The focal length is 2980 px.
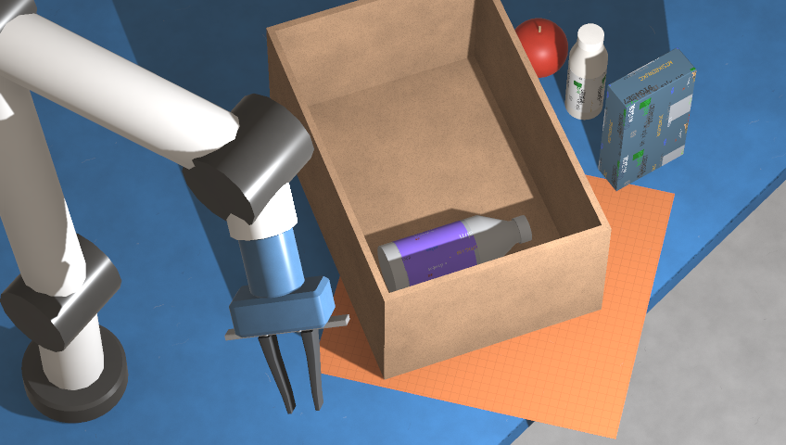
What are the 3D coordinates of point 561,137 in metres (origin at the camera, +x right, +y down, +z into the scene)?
(0.184, -0.093, 3.259)

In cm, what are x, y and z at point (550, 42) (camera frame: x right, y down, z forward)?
(18.3, -21.0, 346.1)

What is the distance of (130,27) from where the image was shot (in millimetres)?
3546

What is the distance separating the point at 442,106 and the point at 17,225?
2.214ft

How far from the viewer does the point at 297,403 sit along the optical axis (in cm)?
327.5

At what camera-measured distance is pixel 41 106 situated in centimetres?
348.5

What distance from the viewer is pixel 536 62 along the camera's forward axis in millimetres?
3463

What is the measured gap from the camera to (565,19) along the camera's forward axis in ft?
11.661

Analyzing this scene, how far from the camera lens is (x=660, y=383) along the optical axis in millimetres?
4045

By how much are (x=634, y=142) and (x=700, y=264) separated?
2.691 ft

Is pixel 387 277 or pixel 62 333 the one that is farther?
pixel 387 277

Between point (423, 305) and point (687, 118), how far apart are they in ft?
1.372

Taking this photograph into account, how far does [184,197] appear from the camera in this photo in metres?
3.418

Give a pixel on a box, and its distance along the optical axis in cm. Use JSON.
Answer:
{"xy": [646, 119], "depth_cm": 332.8}

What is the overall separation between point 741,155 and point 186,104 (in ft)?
2.858

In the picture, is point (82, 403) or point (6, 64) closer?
point (6, 64)

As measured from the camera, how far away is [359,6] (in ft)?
11.006

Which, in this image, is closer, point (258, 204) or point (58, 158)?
point (258, 204)
